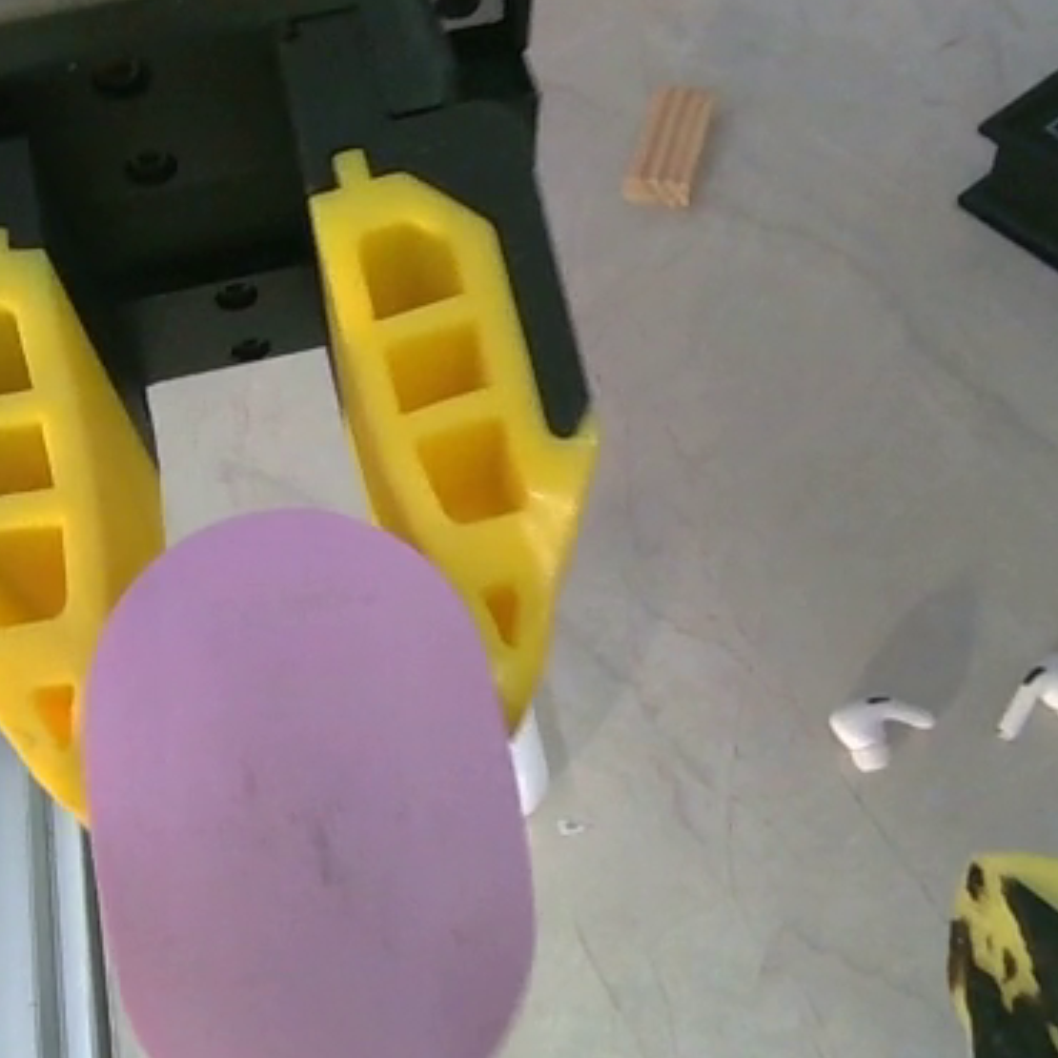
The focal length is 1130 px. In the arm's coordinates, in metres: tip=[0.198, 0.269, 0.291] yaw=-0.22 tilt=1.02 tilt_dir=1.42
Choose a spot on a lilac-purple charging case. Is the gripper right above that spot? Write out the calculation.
Lilac-purple charging case: pixel (304, 819)
Where the gripper would land: (460, 943)
Gap right in the image ≈ -0.014 m
Gap up in the image ≈ 0.010 m
Image right, in the arm's axes = (cos(yaw), sin(yaw)) = (cos(-0.22), sin(-0.22)) = (0.976, -0.218)
Image up, in the arm's axes = (-sin(yaw), cos(yaw)) = (0.218, 0.976)
Move = gap right × image right + gap up × image up = -0.014 × (0.976, -0.218) + 0.010 × (0.218, 0.976) = (-0.011, 0.013) m
Goal = tip + move = (0.198, 0.269) + (-0.011, 0.013) = (0.187, 0.282) m
Length of the move = √((-0.011)² + 0.013²) = 0.017 m
Lined up (within 0.02 m)? 0.017 < 0.02, so yes
